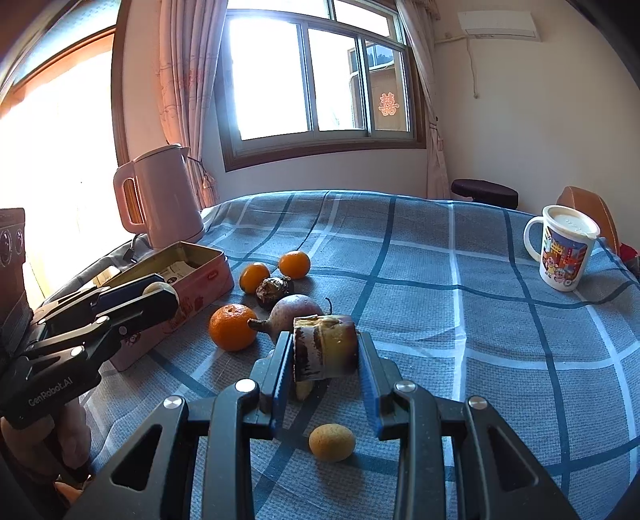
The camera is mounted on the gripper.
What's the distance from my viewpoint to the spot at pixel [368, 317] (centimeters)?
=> 24.0
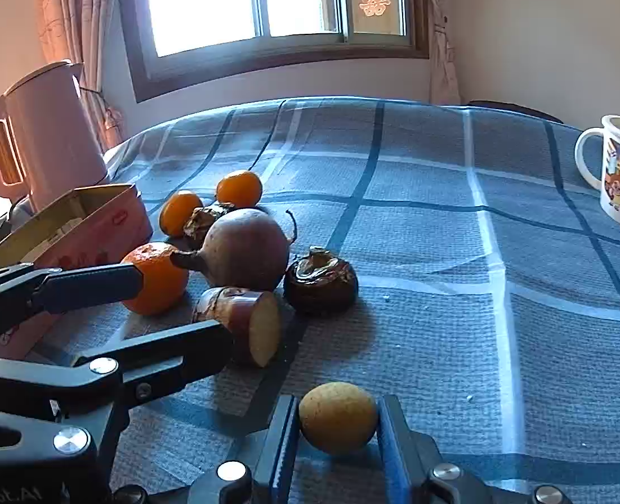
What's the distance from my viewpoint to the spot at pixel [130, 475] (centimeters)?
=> 10.7
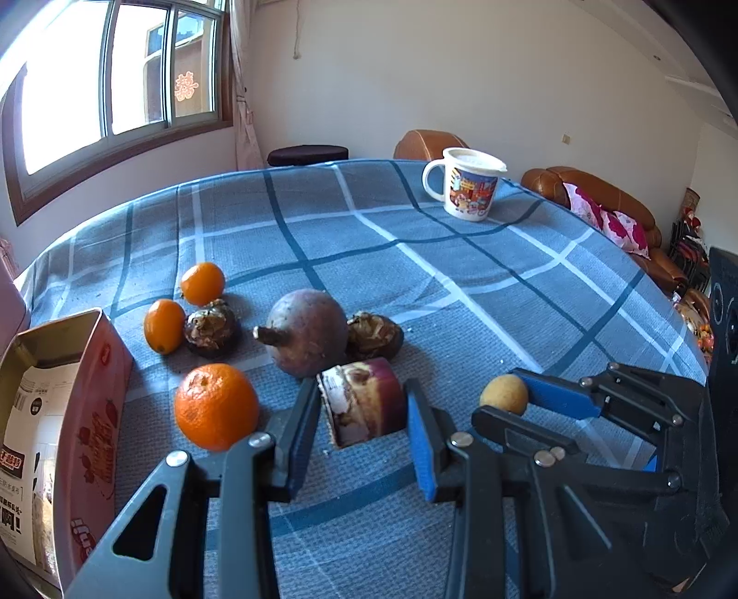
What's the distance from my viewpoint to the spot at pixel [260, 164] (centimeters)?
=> 203.5
